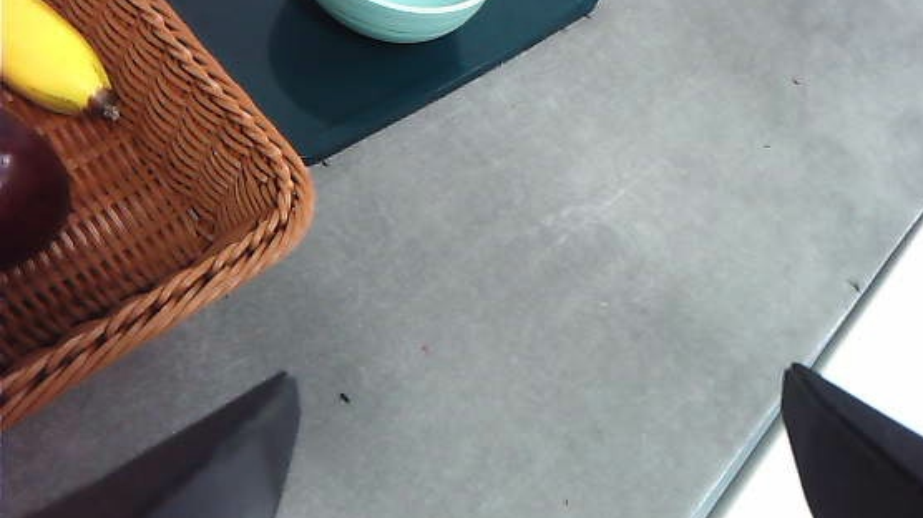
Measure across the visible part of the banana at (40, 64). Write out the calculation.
Actual size ≈ 3.4 cm
Opposite edges: (18, 90), (73, 28)
Apparent size = √((73 − 18)² + (90 − 28)²) = 83 px
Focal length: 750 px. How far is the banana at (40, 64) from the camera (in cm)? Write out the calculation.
Depth = focal length × actual size ÷ apparent size = 750 × 3.4 ÷ 83 = 30.7 cm
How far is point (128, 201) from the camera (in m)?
0.339
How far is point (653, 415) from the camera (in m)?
0.390
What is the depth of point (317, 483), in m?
0.321
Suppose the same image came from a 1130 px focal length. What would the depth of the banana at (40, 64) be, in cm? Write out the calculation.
Depth = focal length × actual size ÷ apparent size = 1130 × 3.4 ÷ 83 = 46.3 cm
